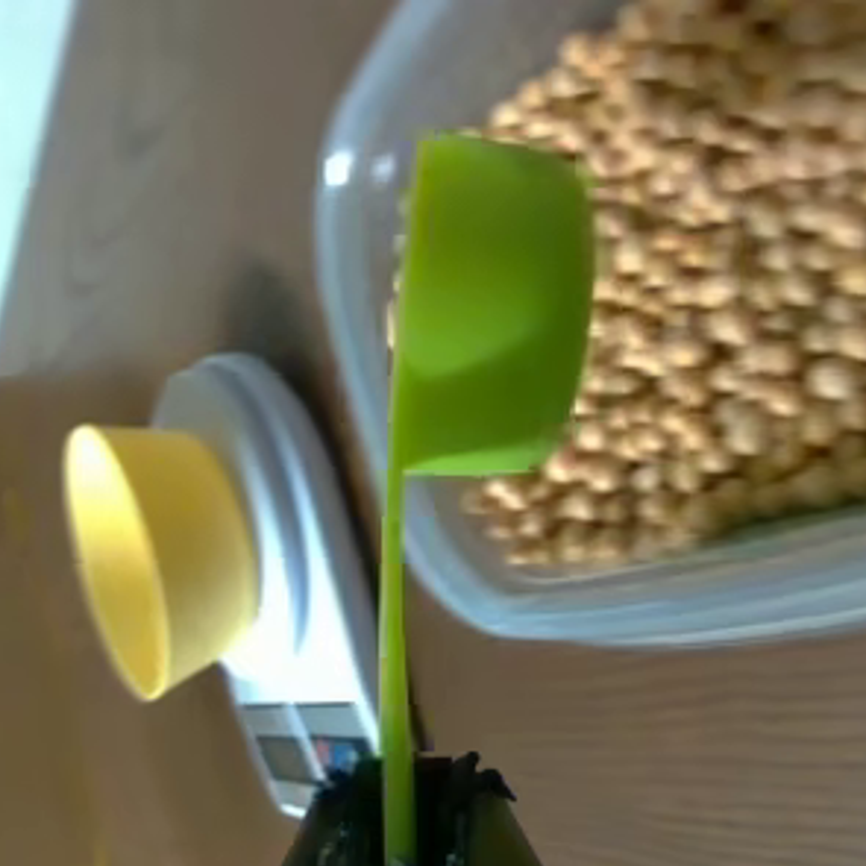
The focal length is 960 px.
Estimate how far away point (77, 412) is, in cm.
76.3
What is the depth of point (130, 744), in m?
0.854
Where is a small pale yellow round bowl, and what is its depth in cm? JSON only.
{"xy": [157, 512], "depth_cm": 35.9}
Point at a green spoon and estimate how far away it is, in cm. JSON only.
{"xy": [521, 318], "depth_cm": 11.8}
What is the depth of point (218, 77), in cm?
41.4
